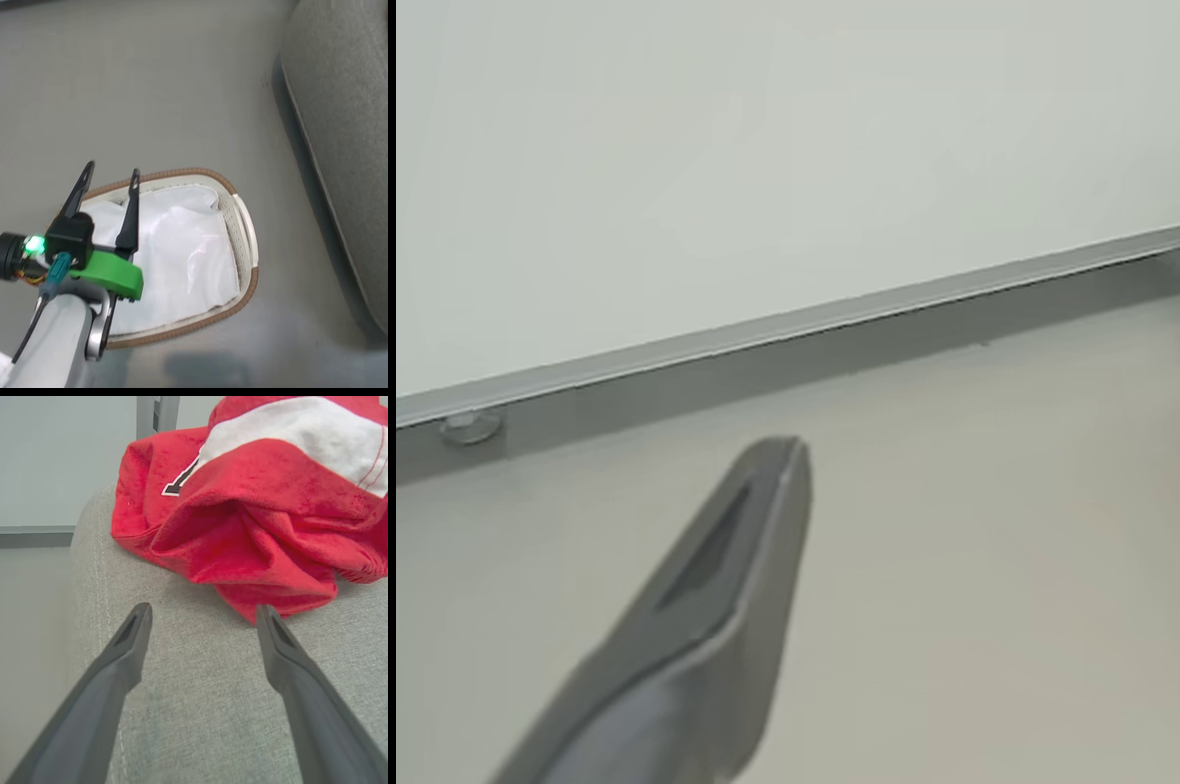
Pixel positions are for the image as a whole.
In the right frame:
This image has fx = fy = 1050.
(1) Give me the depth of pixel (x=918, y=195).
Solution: The camera sees pixel (x=918, y=195) at a depth of 25.1 inches.
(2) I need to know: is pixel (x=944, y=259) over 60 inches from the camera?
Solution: no
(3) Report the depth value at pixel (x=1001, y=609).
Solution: From where the picture was taken, pixel (x=1001, y=609) is about 22.6 inches away.
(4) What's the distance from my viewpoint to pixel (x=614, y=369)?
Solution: The depth of pixel (x=614, y=369) is 25.9 inches.
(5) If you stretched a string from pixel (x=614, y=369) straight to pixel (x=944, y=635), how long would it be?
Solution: A straight line from pixel (x=614, y=369) to pixel (x=944, y=635) would be 10.0 inches long.
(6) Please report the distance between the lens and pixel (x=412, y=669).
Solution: Along the camera's viewing axis, pixel (x=412, y=669) is 23.0 inches out.
